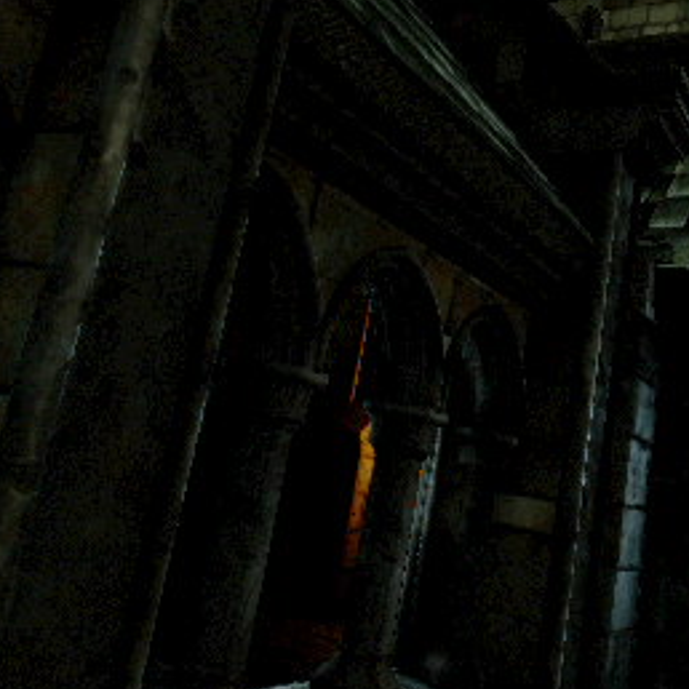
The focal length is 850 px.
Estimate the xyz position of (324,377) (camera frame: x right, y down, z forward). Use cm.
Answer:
(-8, 10, 308)

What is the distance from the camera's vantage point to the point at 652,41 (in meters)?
6.50

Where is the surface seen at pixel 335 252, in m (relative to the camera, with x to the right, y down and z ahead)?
(-0.04, -0.35, 3.13)

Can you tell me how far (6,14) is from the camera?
76.4 inches

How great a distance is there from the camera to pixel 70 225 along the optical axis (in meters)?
1.73

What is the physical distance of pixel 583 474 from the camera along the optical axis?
14.2 feet

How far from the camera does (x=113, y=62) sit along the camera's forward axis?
5.82 ft

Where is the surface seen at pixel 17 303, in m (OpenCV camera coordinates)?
(-0.71, -0.10, 1.84)

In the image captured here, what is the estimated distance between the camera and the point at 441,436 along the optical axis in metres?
4.75

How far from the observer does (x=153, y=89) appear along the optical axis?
6.14 ft

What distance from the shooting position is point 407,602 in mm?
4777

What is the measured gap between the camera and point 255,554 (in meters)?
2.99

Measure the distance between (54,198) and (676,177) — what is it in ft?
15.6

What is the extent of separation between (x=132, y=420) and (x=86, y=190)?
0.53 m
